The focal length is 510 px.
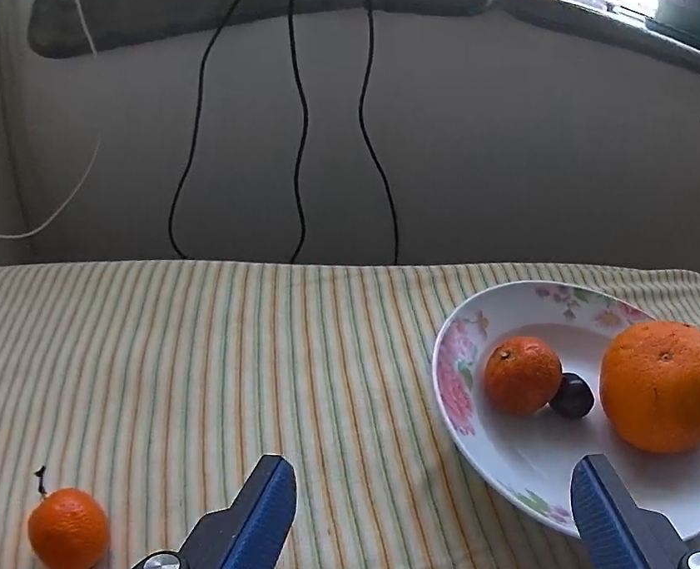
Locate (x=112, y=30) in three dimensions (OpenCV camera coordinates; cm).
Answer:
(-21.5, -22.2, 37.5)

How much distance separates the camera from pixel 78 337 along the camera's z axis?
27.3cm

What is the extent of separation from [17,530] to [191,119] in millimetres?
351

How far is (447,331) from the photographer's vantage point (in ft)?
0.835

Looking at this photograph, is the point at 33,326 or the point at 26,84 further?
the point at 26,84

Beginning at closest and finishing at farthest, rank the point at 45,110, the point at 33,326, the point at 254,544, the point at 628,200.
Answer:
the point at 254,544 < the point at 33,326 < the point at 45,110 < the point at 628,200

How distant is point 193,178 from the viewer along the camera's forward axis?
45.4 centimetres

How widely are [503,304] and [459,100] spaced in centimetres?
24.3

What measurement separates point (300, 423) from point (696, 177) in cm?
54.8

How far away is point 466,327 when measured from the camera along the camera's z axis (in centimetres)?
26.6

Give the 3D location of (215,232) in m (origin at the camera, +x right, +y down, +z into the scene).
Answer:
(-0.132, -0.051, 0.490)

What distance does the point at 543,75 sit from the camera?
43.3cm

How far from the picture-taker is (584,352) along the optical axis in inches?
11.09

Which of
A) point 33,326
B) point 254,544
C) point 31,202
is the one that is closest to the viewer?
point 254,544

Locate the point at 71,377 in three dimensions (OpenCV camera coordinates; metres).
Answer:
(-0.155, 0.047, 0.248)

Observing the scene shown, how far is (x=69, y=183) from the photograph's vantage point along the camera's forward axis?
45.1cm

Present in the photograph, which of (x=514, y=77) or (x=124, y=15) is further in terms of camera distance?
(x=514, y=77)

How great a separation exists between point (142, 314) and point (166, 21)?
25.7 centimetres

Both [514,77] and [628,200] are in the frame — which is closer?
[514,77]

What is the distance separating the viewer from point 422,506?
0.210 meters

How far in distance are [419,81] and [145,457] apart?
371 millimetres

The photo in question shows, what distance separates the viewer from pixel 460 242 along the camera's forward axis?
0.551 metres

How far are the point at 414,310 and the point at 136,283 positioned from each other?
7.13 inches
